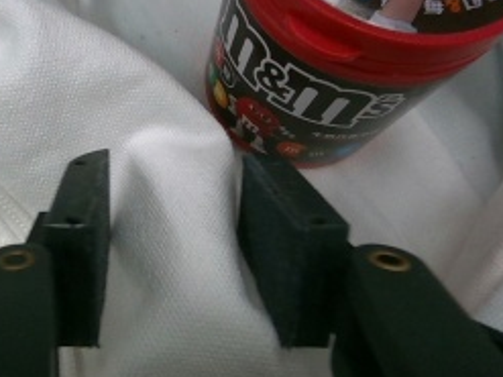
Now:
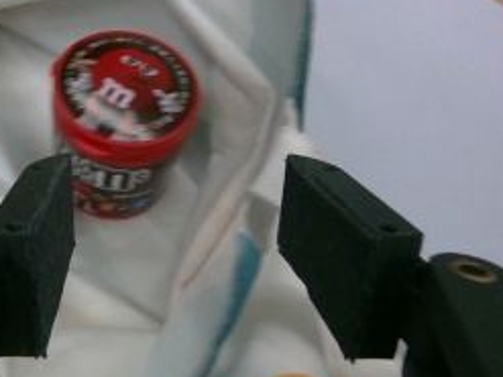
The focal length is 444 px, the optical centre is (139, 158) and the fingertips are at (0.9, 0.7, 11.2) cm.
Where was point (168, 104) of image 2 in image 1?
out of view
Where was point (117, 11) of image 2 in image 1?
out of view
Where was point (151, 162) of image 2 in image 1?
[427, 79]
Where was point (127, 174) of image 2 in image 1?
[363, 98]
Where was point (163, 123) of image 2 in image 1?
[478, 1]
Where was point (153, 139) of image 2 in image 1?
[453, 33]
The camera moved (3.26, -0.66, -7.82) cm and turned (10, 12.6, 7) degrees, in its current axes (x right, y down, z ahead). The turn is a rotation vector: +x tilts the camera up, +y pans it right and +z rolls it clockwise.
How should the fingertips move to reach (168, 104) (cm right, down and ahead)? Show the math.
Match in image 1: out of view, so can't triangulate
Depth by eye: about 18.4 cm
Right of the camera = (x - centre x) * depth / focal length = (168 - 139) * 18.4 / 444 = 1.2 cm
Down from the camera = (y - centre y) * depth / focal length = (104 - 158) * 18.4 / 444 = -2.2 cm
Offset = (right, down, depth) - fingertips = (1.2, -2.2, 18.4) - (0.9, 0.7, 11.2) = (0.3, -2.9, 7.2) cm
Is that point where the fingertips would close? no
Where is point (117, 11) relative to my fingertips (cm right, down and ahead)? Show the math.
Match in image 1: out of view, so can't triangulate
Depth by eye: about 25.0 cm
Right of the camera = (x - centre x) * depth / focal length = (117 - 139) * 25.0 / 444 = -1.2 cm
Down from the camera = (y - centre y) * depth / focal length = (11 - 158) * 25.0 / 444 = -8.3 cm
Offset = (right, down, depth) - fingertips = (-1.2, -8.3, 25.0) - (0.9, 0.7, 11.2) = (-2.1, -9.0, 13.8) cm
Is that point where the fingertips would close? no
